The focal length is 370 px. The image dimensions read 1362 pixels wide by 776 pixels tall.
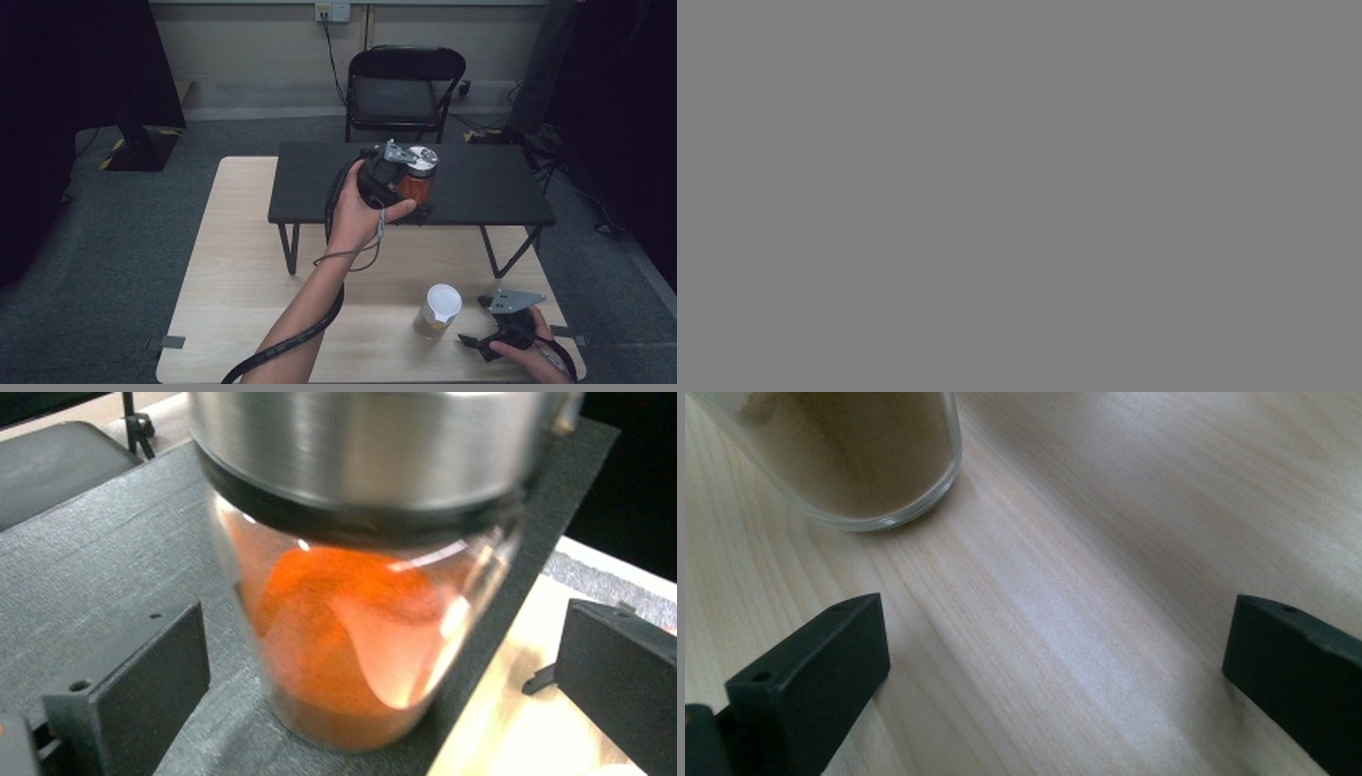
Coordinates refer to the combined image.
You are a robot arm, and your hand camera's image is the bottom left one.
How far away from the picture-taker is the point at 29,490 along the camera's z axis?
3.238 feet

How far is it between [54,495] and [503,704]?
1156 millimetres

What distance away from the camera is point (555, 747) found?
0.319 m

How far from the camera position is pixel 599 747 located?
0.321 meters

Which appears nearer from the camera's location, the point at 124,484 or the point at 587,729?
the point at 124,484

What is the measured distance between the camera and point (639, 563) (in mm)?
392

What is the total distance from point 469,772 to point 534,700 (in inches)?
3.90

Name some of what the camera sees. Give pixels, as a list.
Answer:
- jar (350, 631)

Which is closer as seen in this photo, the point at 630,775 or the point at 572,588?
the point at 630,775

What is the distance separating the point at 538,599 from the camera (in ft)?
1.394

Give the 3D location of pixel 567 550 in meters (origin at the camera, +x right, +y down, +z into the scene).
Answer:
(0.270, -0.040, 0.431)

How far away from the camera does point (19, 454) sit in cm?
108.7

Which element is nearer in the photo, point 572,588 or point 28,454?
point 572,588

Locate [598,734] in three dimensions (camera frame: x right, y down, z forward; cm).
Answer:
(23.5, 13.6, 32.8)

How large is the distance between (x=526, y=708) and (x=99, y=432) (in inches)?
55.36

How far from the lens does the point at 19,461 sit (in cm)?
106.8

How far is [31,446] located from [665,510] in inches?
58.62

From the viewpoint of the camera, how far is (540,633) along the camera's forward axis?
1.296ft
